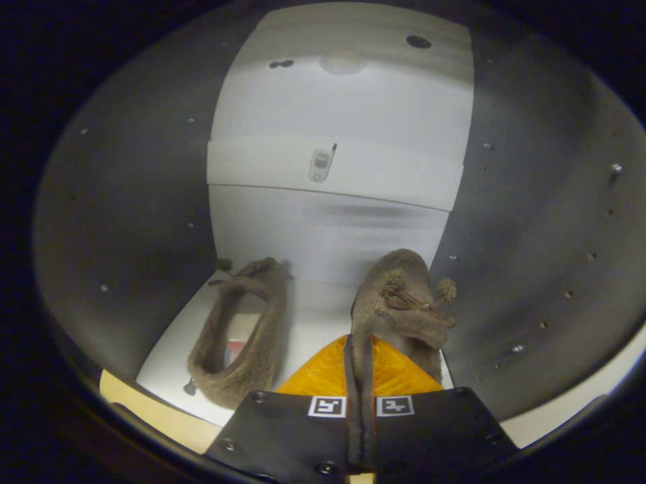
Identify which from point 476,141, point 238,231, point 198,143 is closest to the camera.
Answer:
point 476,141

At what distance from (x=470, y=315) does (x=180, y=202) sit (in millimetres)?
376

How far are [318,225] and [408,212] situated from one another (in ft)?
0.413

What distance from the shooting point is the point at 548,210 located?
0.095 m

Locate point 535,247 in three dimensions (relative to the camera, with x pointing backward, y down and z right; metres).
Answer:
(-0.107, 0.002, 0.157)

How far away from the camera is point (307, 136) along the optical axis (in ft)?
0.825

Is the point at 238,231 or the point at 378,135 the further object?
the point at 238,231

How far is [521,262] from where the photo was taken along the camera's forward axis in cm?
12.3

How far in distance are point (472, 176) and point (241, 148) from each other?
30.4 centimetres

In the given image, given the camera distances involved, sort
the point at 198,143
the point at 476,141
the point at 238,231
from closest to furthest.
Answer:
1. the point at 476,141
2. the point at 198,143
3. the point at 238,231

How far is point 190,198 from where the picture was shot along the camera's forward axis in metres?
0.263

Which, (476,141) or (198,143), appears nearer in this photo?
(476,141)

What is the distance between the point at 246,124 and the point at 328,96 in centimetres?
11.6

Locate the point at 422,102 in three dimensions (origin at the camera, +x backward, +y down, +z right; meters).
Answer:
(-0.206, -0.209, 0.115)

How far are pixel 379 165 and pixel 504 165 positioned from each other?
15.1cm

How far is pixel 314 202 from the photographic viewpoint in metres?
0.293

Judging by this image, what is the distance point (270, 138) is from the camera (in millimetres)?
258

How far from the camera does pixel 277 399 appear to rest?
63 millimetres

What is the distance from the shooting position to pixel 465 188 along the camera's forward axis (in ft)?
0.745

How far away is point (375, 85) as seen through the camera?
8.11 inches

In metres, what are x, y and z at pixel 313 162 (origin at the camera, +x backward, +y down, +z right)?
(-0.267, -0.117, -0.015)

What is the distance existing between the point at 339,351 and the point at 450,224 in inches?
9.55
